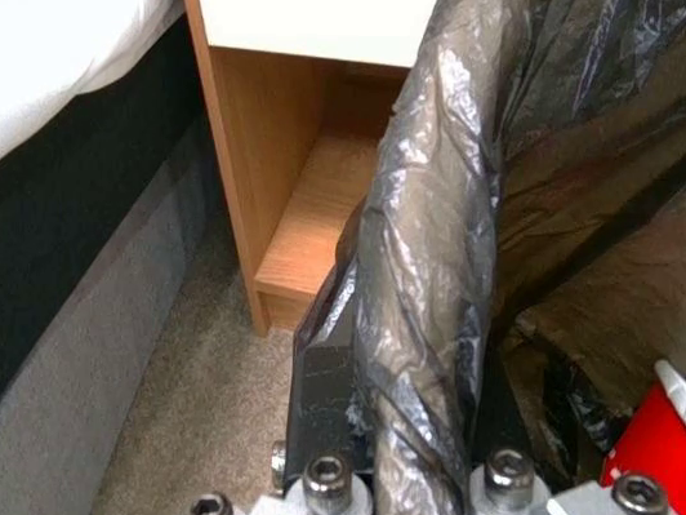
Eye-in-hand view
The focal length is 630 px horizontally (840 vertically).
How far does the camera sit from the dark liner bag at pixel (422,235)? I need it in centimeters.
Approximately 10.8 centimeters.

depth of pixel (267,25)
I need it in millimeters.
The camera is 496 millimeters from pixel (267,25).

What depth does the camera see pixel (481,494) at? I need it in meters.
I'd say 0.101 meters.

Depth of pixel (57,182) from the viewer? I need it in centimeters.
Its depth is about 44.1 centimeters.

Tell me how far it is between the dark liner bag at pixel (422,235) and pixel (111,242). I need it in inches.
Close to 20.0 inches.

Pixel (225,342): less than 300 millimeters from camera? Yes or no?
no

